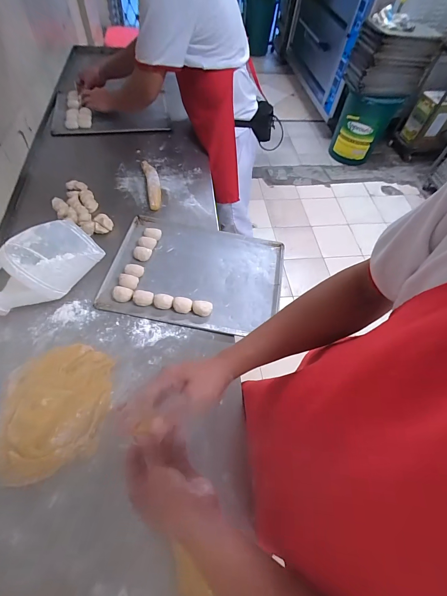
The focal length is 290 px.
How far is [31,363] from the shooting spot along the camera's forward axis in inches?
23.23

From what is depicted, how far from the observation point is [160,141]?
113.3cm

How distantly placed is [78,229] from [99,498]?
0.61 m

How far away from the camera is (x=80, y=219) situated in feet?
2.76

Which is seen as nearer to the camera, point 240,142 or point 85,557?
point 85,557

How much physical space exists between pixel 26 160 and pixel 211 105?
675 mm

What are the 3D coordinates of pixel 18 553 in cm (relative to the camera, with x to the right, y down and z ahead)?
(-33.3, 41.5, 46.6)

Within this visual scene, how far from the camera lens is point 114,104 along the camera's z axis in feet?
3.75

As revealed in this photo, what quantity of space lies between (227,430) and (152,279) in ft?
1.36

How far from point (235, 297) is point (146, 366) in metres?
0.28

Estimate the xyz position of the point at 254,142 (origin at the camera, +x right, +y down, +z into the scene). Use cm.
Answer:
(12.6, -62.4, 115.4)

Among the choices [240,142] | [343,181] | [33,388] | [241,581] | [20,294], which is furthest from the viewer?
[343,181]

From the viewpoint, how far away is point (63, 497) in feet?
1.66

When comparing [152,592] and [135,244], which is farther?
[135,244]

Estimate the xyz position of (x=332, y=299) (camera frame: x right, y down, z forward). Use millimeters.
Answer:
(165, 3, 433)

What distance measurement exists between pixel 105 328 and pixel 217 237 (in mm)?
408

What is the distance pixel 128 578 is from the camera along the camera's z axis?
46.3cm

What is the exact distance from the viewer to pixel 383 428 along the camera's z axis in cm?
20.7

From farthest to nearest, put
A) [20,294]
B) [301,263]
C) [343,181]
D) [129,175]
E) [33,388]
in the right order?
1. [343,181]
2. [301,263]
3. [129,175]
4. [20,294]
5. [33,388]

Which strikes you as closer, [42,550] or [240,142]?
[42,550]

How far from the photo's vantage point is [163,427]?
371mm

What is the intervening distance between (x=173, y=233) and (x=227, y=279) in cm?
22.6
